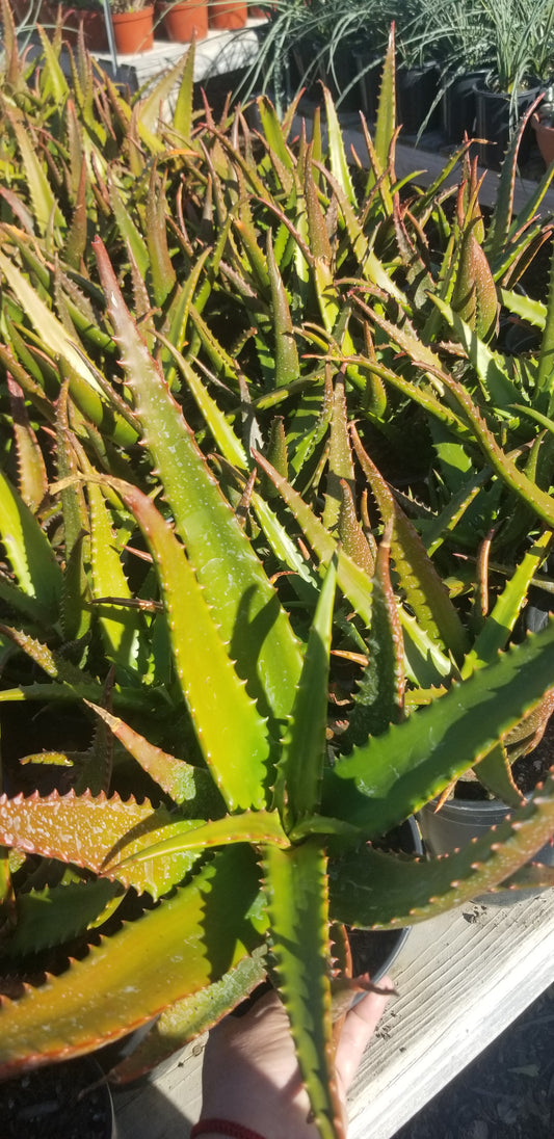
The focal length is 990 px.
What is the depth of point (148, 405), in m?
0.496
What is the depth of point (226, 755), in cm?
50.9
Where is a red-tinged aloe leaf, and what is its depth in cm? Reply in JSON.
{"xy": [209, 526], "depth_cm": 52.4}
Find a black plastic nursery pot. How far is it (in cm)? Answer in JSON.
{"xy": [385, 941], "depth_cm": 58.4}
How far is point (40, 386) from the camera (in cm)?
85.2
